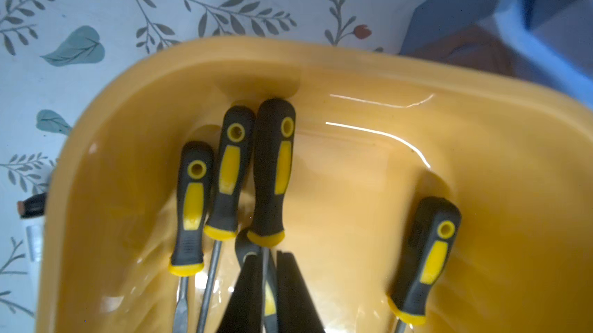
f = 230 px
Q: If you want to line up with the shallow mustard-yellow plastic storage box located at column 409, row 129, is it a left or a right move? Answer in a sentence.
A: For alignment with the shallow mustard-yellow plastic storage box located at column 409, row 129, the direction of travel is right.
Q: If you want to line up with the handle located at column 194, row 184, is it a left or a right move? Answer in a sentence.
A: For alignment with the handle located at column 194, row 184, the direction of travel is left.
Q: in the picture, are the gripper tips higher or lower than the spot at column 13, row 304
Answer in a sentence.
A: The gripper tips are higher in the picture.
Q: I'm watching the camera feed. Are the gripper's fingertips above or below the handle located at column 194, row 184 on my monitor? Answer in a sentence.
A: In the shot, the gripper's fingertips are below the handle located at column 194, row 184.
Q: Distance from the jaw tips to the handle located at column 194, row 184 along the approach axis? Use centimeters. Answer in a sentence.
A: The handle located at column 194, row 184 lies ahead of the gripper tips, along the gripper axis, by 2.3 cm.
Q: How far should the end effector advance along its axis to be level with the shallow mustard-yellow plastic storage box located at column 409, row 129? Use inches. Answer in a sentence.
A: Only counting the approach direction, the shallow mustard-yellow plastic storage box located at column 409, row 129 is forward of the fingertip plane by 1.6 in.
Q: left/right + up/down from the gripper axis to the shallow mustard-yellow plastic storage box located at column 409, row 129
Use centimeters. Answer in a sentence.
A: The in-plane displacement from the gripper axis to the shallow mustard-yellow plastic storage box located at column 409, row 129 amounts to 6.9 cm right and 3.8 cm up.
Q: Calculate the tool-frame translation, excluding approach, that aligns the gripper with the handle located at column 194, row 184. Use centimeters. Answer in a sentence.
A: The sideways and vertical offset from the gripper's axis to the handle located at column 194, row 184 is 3.3 cm left and 2.0 cm up.
